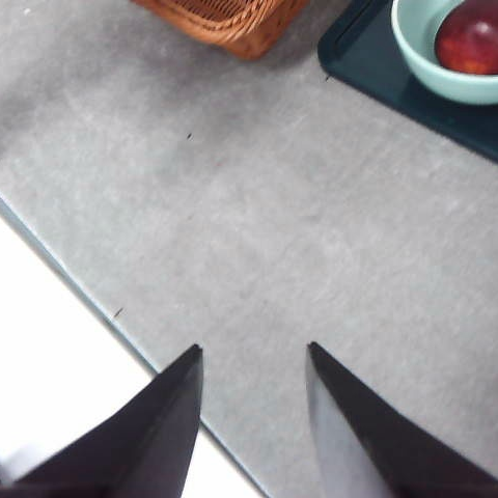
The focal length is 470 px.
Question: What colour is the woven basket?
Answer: The woven basket is orange-brown.

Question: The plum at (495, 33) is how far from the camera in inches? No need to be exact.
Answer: 11 inches

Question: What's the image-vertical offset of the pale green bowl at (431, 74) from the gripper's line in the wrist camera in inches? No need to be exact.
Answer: up by 3 inches

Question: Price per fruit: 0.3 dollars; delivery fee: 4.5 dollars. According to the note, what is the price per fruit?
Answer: 0.3 dollars

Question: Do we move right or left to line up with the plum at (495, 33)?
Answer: right

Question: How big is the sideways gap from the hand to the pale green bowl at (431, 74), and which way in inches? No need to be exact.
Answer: right by 4 inches

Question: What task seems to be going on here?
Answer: It looks like a gripper is about to handle or move items on a tabletop, though it isn't holding anything yet.

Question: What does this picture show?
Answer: A gripper's two dark fingers reach over a grey surface, with a wicker basket, a dark tray and a bowl holding a dark red fruit at the top edge.

